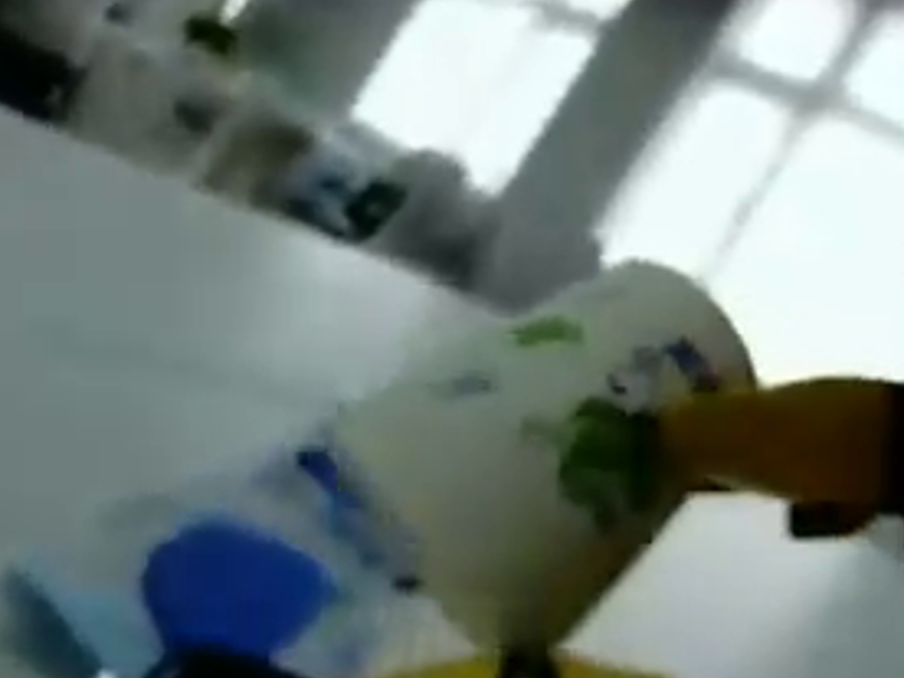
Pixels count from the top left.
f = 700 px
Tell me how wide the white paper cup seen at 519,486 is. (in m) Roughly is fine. 0.05 m
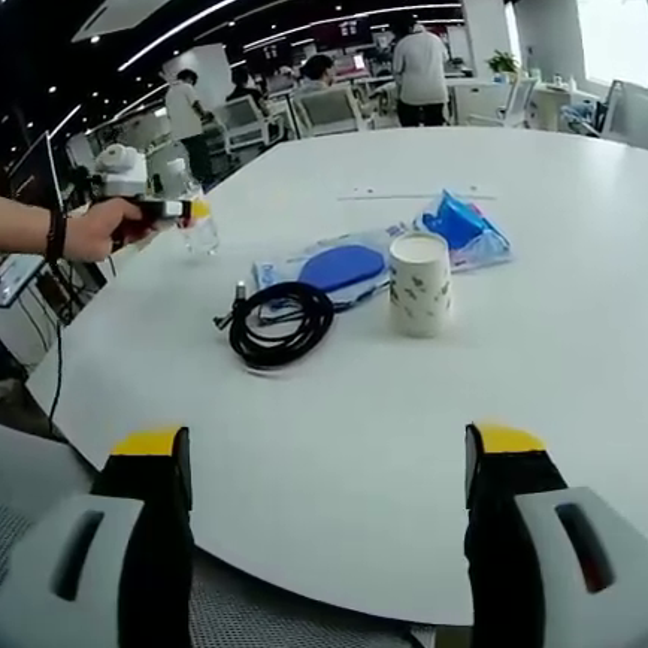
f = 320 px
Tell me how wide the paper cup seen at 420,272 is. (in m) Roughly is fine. 0.05 m
